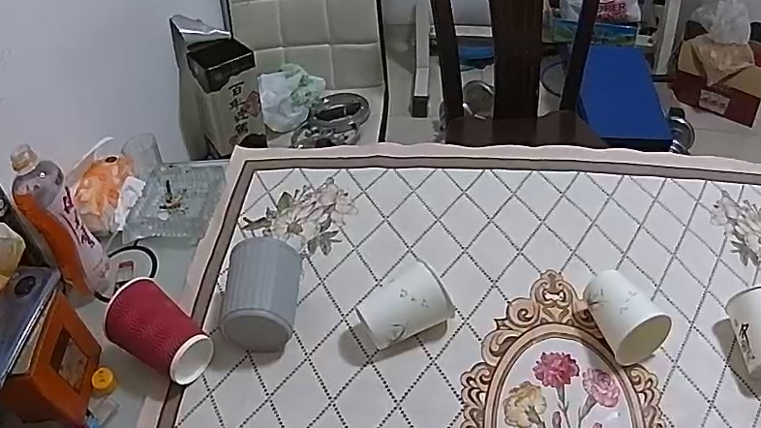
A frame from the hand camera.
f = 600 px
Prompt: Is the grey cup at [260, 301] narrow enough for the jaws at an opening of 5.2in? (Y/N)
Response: Y.

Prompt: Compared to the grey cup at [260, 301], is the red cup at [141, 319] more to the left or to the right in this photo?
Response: left

